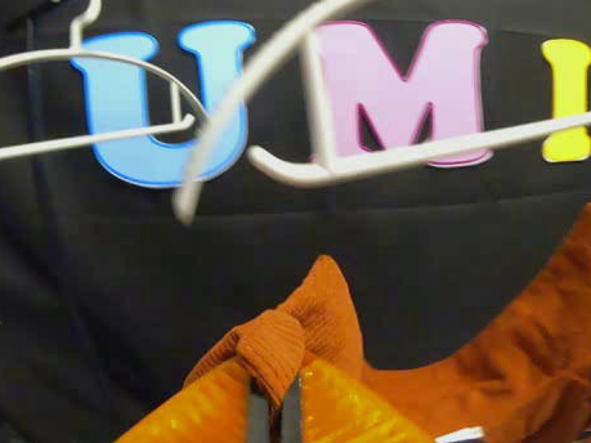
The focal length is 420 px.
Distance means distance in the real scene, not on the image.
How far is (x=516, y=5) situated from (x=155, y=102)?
761mm

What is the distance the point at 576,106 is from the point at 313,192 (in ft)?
2.08

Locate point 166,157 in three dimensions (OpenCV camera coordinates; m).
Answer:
(-0.218, -0.118, 0.663)

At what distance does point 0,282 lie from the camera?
714 millimetres

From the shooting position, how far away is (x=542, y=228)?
2.544 ft

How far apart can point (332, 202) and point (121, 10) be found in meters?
0.54

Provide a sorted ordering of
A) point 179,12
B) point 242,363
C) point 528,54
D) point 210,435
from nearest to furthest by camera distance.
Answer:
point 210,435, point 242,363, point 179,12, point 528,54

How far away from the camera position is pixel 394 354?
816 mm

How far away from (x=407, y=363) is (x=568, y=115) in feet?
2.30

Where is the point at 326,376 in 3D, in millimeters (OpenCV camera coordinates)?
(10, 58, 125)

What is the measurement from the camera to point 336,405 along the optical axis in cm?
10.8

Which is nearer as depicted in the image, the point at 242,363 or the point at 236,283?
the point at 242,363

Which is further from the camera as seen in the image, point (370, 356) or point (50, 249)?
point (370, 356)

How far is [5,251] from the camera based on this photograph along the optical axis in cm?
69.6

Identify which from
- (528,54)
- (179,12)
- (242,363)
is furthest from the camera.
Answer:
(528,54)

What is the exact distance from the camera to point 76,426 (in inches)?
33.94

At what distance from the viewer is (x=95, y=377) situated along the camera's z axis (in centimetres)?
81.2

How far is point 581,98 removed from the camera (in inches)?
28.59

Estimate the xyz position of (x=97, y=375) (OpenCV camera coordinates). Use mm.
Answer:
(-438, 418, 807)

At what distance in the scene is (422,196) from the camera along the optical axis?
0.71m

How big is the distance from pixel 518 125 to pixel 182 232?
684mm

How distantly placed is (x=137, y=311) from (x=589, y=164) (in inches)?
40.39

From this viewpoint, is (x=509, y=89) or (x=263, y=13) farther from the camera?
(x=509, y=89)
